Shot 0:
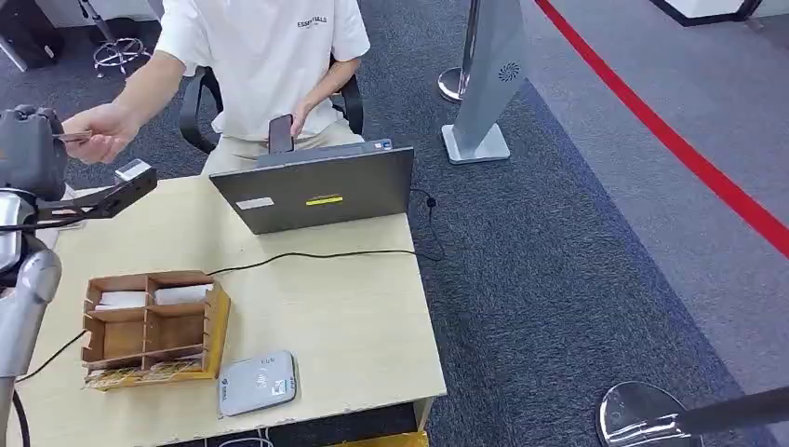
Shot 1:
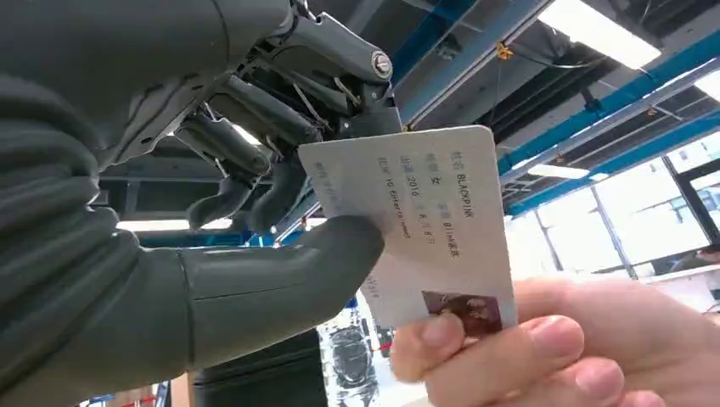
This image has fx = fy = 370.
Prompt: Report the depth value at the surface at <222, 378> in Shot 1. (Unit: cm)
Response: 49.0 centimeters

